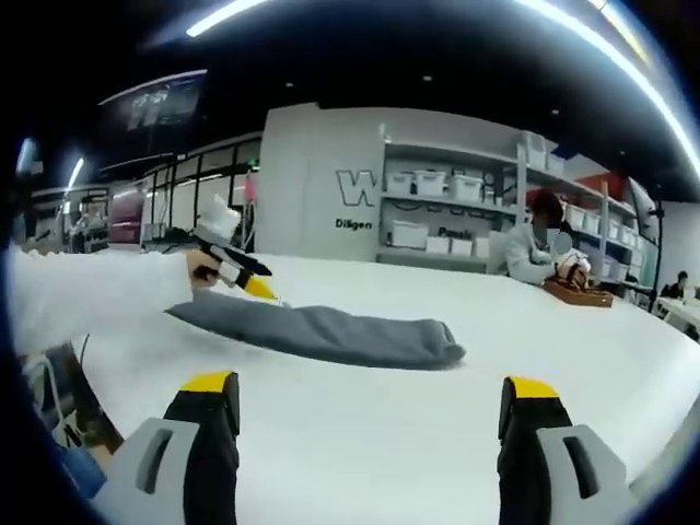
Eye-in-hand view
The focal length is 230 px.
**Question:** Figure out whether the spot at column 208, row 365 or the towel seen at column 328, row 331 is nearer the camera.
**Answer:** spot at column 208, row 365

**Question:** Estimate how far from the lens the spot at column 510, row 326 is. [cm] Just the number.
**Answer:** 49.5

**Question:** From this vantage point, how far off is the spot at column 295, row 267? [cm] Just the number.
**Answer:** 101.6

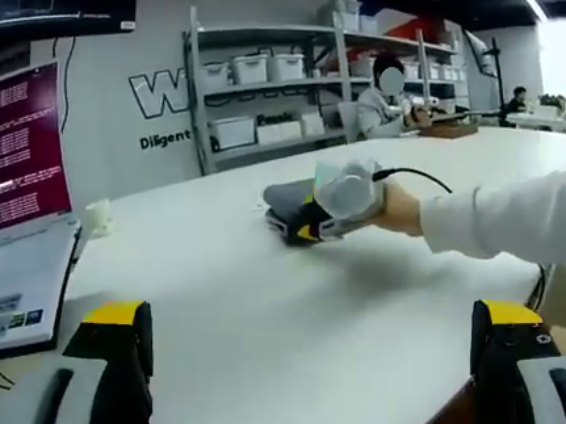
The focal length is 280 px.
**Question:** Figure out whether the pale grey back wall seen at column 107, row 66 or the spot at column 428, row 67 is nearer the camera.
**Answer:** pale grey back wall seen at column 107, row 66

**Question:** Estimate how far from the lens the metal shelving rack seen at column 277, row 79 is. [cm] Just the number.
**Answer:** 235.3

**Question:** From this vantage point, how far off is the spot at column 457, row 71? [cm] Just the number.
**Answer:** 357.0

